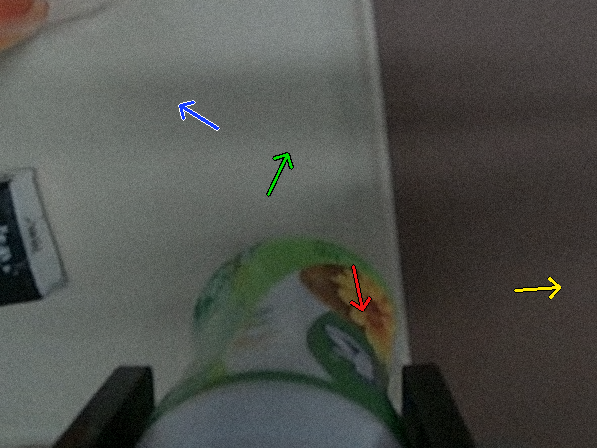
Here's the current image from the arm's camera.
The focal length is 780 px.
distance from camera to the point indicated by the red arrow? 7.2 inches
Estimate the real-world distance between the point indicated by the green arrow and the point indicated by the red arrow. 6.1 inches
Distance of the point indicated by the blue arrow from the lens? 12.9 inches
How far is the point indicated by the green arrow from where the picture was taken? 13.0 inches
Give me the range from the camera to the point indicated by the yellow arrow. 13.5 inches
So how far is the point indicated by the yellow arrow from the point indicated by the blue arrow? 7.2 inches
